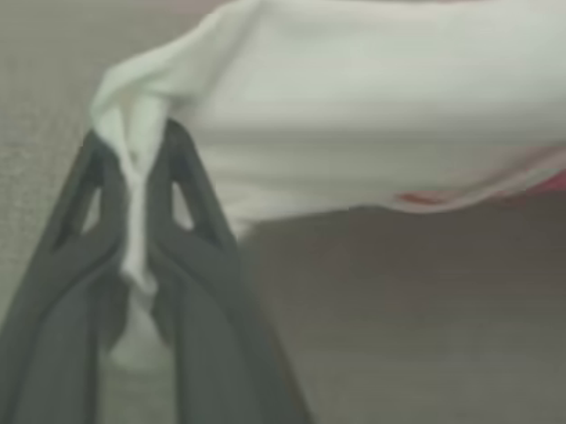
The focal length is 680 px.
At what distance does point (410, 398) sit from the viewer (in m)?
0.220

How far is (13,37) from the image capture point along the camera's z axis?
0.974ft

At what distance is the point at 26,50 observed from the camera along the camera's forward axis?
0.959 feet

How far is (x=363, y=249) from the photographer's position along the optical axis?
0.847 ft
